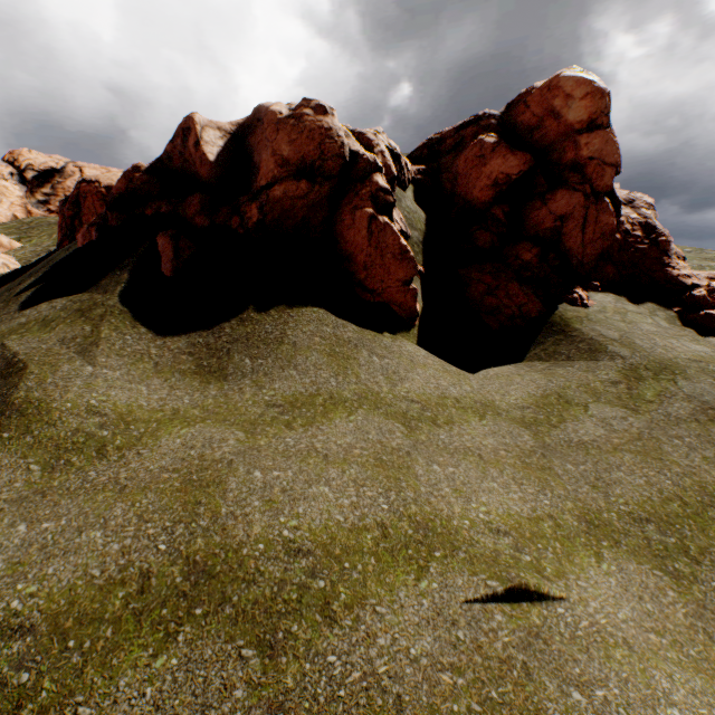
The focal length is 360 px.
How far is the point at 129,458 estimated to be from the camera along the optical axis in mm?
5801

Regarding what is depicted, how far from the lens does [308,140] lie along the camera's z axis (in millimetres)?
9672

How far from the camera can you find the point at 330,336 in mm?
8914

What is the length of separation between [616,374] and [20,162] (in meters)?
64.5

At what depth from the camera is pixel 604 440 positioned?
8.05 metres

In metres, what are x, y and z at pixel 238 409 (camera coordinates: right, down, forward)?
(-2.33, 1.02, 7.00)

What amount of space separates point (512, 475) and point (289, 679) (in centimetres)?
486

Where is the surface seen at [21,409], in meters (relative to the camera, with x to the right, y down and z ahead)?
(-5.68, 0.88, 6.05)

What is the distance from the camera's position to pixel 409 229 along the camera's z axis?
43.5 feet

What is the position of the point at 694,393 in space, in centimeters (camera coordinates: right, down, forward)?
(874, 94, 927)

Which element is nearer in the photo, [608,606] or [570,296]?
[608,606]

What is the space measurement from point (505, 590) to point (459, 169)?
51.1 ft

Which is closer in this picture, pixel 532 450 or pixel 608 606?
pixel 608 606

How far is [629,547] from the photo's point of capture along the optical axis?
5.88 meters

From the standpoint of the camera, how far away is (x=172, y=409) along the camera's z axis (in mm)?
6855

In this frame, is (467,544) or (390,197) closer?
(467,544)

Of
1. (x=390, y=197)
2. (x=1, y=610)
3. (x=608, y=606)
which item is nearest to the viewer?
(x=1, y=610)

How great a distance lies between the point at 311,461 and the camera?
231 inches

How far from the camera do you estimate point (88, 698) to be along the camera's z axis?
347 cm

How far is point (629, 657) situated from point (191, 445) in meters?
6.55

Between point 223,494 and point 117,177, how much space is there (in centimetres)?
2028

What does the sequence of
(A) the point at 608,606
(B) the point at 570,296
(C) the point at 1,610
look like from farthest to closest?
1. (B) the point at 570,296
2. (A) the point at 608,606
3. (C) the point at 1,610

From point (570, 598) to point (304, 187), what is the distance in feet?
33.9
